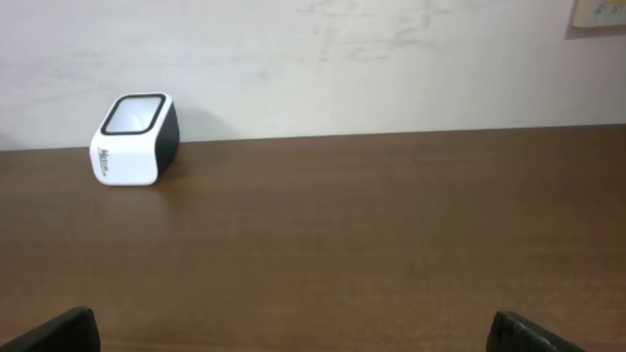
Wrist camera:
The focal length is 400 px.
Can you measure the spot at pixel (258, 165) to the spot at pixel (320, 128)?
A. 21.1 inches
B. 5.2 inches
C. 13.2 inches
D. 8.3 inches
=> B
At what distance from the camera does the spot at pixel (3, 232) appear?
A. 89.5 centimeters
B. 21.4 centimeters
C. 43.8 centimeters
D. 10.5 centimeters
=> C
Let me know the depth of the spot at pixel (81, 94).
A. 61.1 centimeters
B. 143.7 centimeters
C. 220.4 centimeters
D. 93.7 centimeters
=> A
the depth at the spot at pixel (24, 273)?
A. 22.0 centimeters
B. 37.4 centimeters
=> B
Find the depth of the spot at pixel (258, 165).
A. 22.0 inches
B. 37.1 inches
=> A
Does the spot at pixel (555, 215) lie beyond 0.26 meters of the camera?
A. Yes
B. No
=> A
